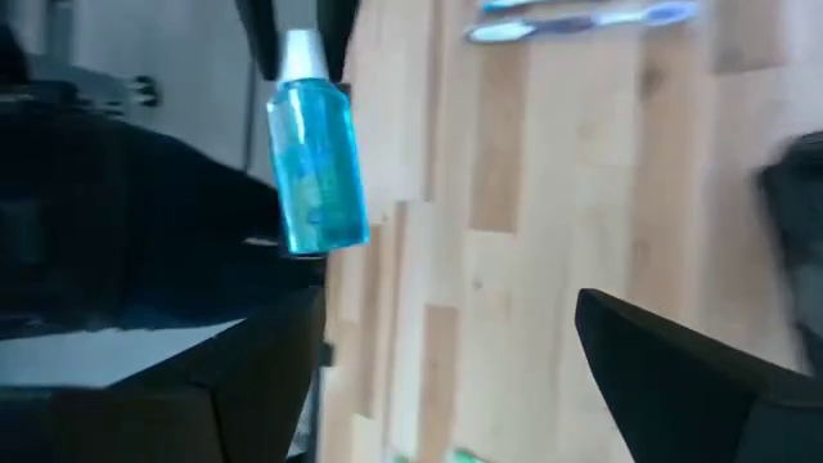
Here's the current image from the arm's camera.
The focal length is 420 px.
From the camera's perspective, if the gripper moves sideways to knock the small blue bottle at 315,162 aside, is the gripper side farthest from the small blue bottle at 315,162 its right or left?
right
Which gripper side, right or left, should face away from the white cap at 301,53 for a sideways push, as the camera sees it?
right
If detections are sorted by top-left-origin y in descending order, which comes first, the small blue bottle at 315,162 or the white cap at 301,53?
the small blue bottle
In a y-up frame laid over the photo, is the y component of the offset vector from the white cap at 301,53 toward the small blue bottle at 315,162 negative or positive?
negative
